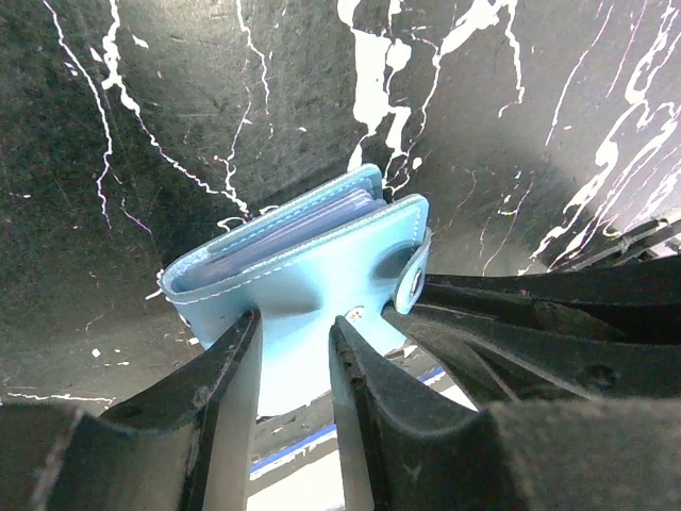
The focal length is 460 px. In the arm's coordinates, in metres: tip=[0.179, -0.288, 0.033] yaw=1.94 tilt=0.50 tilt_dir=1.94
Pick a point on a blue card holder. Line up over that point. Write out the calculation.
Blue card holder: at (325, 260)
Going straight down, the gripper lands at: (291, 314)
Gap right in the picture ≈ 0.010 m
Gap up in the picture ≈ 0.025 m
Picture right, in the arm's axes = (cos(yaw), sin(yaw)) = (cos(1.94), sin(1.94)) = (-0.361, 0.933)
Picture up, in the arm's axes = (-sin(yaw), cos(yaw)) = (-0.933, -0.361)
Move = gap right × picture right + gap up × picture up = 0.010 × (-0.361, 0.933) + 0.025 × (-0.933, -0.361) = (-0.027, 0.000) m
Target = tip + move = (0.179, -0.288) + (-0.027, 0.000) = (0.152, -0.288) m
Distance to move = √((-0.027)² + 0.000²) = 0.027 m
Lined up to begin with (within 0.02 m)? 0.027 ≥ 0.02, so no
